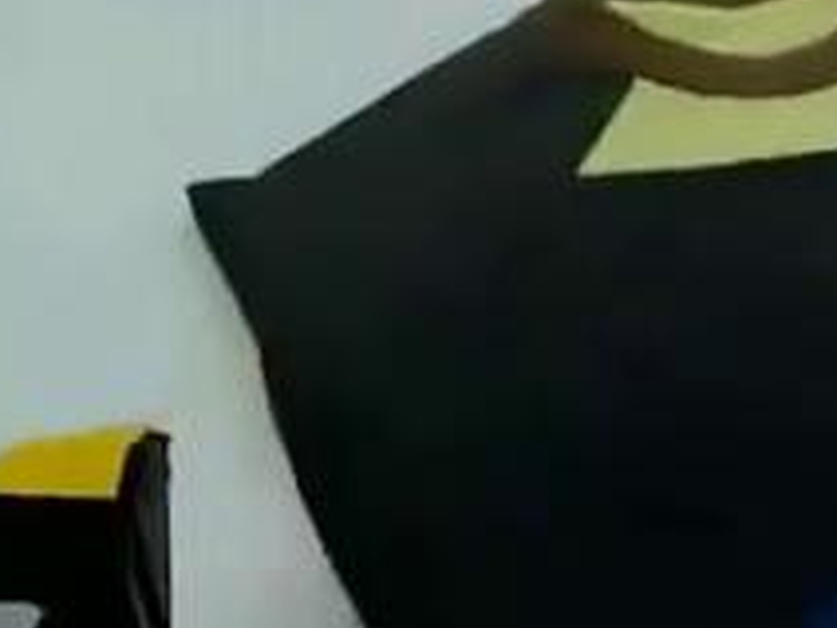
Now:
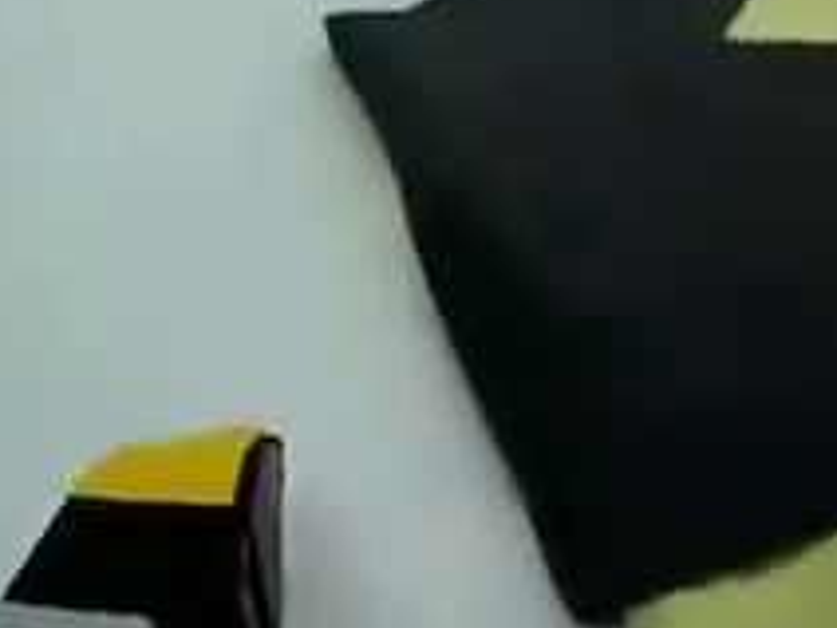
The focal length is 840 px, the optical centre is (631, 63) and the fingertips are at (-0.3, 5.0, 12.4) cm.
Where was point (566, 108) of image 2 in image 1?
[419, 265]
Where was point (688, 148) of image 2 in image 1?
[541, 297]
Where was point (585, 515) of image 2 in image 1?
out of view
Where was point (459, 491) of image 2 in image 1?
out of view
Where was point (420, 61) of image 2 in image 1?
[279, 228]
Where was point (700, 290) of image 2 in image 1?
[549, 444]
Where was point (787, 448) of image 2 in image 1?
[636, 596]
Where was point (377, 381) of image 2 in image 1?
[238, 533]
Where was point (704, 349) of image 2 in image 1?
[552, 503]
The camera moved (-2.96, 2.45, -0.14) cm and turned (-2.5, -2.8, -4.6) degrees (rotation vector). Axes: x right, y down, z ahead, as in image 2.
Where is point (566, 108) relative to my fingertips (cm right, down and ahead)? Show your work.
In image 1: (419, 265)
Lens distortion: too large to triangulate
Estimated depth: about 19.7 cm
Right of the camera = (x - centre x) * depth / focal length = (566 - 631) * 19.7 / 840 = -1.5 cm
Down from the camera = (y - centre y) * depth / focal length = (108 - 63) * 19.7 / 840 = 1.1 cm
From the fingertips = (right, down, depth) - fingertips = (-1.5, 1.1, 19.7) - (-0.3, 5.0, 12.4) = (-1.2, -3.9, 7.3) cm
Would the fingertips close on that exact spot? no
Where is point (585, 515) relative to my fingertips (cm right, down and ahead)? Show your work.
In image 1: out of view, so can't triangulate
Estimated depth: about 12.7 cm
Right of the camera: about -0.8 cm
Down from the camera: about 7.6 cm
From the fingertips = (right, down, depth) - fingertips = (-0.8, 7.6, 12.7) - (-0.3, 5.0, 12.4) = (-0.5, 2.6, 0.3) cm
Would the fingertips close on that exact spot? no
